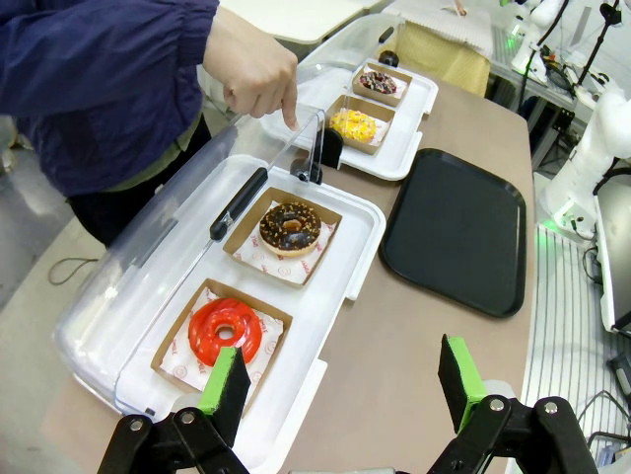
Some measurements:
Weighing the spot at (x=610, y=217) against the spot at (x=324, y=348) for camera distance, the nearer is the spot at (x=324, y=348).
Of the pair the spot at (x=568, y=372) and the spot at (x=500, y=140), the one farther out is the spot at (x=500, y=140).
Along the camera's viewing axis, the spot at (x=203, y=26) is 27.8 centimetres out.
From the lens, the spot at (x=564, y=79) is about 139.5 centimetres away.
